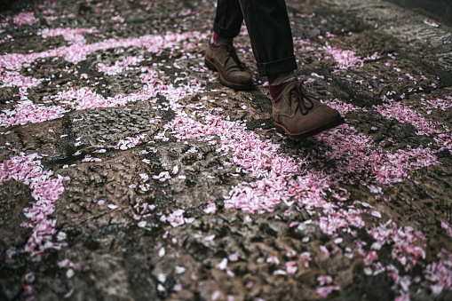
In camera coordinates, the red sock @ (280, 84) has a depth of 1187 mm.
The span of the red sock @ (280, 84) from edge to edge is 73 mm.
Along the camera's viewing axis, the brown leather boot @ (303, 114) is 1088 mm out.
